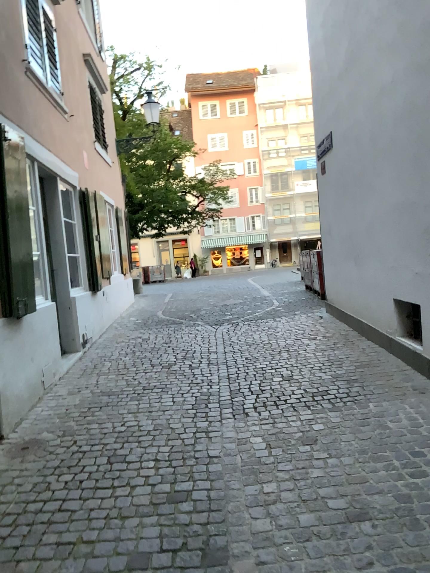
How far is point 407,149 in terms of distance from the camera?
4074 mm

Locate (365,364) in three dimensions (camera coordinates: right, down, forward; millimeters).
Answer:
(1411, 791, 4477)

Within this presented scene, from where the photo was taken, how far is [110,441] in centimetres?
328

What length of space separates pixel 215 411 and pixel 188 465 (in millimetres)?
848

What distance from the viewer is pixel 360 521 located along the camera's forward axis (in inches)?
84.9

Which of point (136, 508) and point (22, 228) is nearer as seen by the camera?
point (136, 508)

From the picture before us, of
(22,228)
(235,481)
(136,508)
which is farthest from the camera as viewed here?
(22,228)

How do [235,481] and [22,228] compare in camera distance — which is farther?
[22,228]

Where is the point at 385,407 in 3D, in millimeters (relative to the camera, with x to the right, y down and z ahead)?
(1220, 907, 3416)

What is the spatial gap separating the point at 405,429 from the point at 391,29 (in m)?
3.23

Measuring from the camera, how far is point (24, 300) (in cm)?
393

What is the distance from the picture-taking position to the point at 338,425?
3209mm

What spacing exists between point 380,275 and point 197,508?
316cm

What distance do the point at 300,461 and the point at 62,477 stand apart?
1.40 metres

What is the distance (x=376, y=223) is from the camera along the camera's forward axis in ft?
15.5

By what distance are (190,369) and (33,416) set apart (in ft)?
5.46

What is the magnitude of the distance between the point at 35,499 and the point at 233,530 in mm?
1127

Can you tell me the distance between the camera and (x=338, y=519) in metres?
2.19

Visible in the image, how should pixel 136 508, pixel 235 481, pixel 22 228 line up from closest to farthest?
pixel 136 508
pixel 235 481
pixel 22 228

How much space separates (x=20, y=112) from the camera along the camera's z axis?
15.3 feet

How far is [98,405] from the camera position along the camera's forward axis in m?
4.01

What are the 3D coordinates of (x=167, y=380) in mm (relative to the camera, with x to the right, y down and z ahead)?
(-444, 968, 4621)
